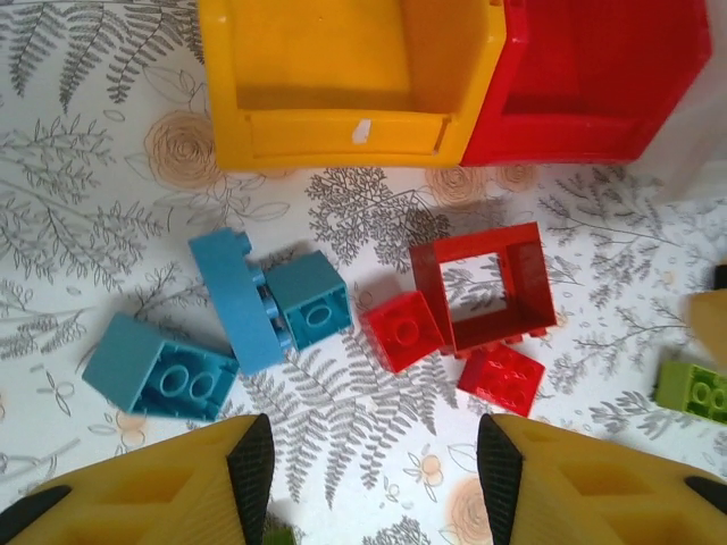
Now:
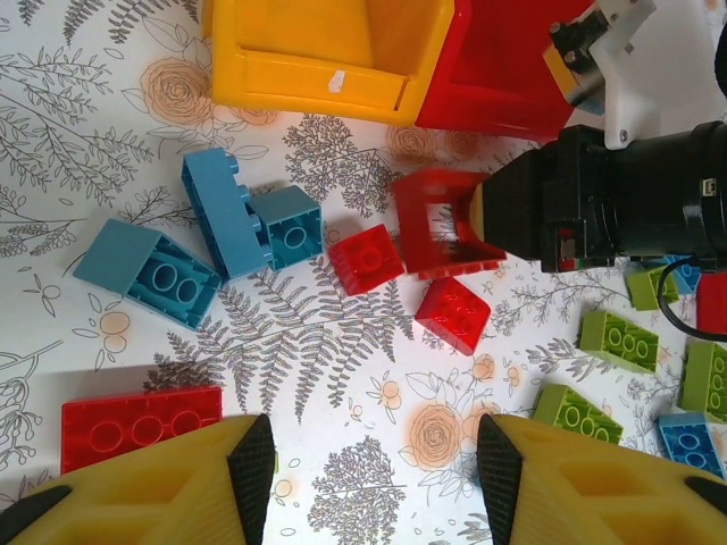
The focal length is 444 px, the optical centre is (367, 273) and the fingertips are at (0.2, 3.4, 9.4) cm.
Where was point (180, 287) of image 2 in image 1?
[193, 385]
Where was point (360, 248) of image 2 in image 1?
[394, 320]
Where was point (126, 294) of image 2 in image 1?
[131, 410]
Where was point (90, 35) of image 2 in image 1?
[88, 98]
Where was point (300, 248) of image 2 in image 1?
[326, 323]
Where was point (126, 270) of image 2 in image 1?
[131, 383]
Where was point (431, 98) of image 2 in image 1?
[478, 136]
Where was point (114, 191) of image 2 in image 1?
[122, 273]
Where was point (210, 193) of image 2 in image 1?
[219, 283]
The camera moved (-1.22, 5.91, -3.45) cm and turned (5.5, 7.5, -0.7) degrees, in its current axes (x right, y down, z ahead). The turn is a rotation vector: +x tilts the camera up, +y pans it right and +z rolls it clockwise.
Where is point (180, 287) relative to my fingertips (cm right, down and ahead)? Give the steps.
In image 1: (193, 385)
Lens distortion: small
Without the rotation = (193, 385) rotated by (-5.5, -7.5, 0.7) degrees = (113, 438)
Parallax in y = 438 − 287 = 151 px
Pixels from centre = 438 − 273 = 165 px
Depth = (focal length × move down − pixels from centre × move ahead) / parallax = (444 × 5.91 − 165 × (-3.45)) / 151 = (2624.04 − (-569.25)) / 151 = 3193.29 / 151 = 21.1 cm
Right of the camera = (x − centre x) × depth / focal length = (180 − 367) × 21.1 / 444 = -8.9 cm
Down from the camera = (y − centre y) × depth / focal length = (287 − 273) × 21.1 / 444 = 0.7 cm
From the fingertips = (right, down, depth) − fingertips = (-8.9, 0.7, 21.1) − (0.2, 3.4, 9.4) = (-9.1, -2.7, 11.7) cm
Between the fingers? no
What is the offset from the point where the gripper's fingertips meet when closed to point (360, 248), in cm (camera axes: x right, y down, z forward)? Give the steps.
In image 1: (394, 320)
Lens distortion: small
Without the rotation = (394, 320) rotated by (-5.5, -7.5, 0.7) degrees = (335, 364)
Parallax in y = 364 − 248 = 116 px
Pixels from centre = 364 − 273 = 91 px
Depth = (focal length × move down − pixels from centre × move ahead) / parallax = (444 × 5.91 − 91 × (-3.45)) / 116 = (2624.04 − (-313.95)) / 116 = 2937.99 / 116 = 25.3 cm
Right of the camera = (x − centre x) × depth / focal length = (360 − 367) × 25.3 / 444 = -0.4 cm
Down from the camera = (y − centre y) × depth / focal length = (248 − 273) × 25.3 / 444 = -1.4 cm
From the fingertips = (right, down, depth) − fingertips = (-0.4, -1.4, 25.3) − (0.2, 3.4, 9.4) = (-0.6, -4.8, 15.9) cm
Between the fingers? no
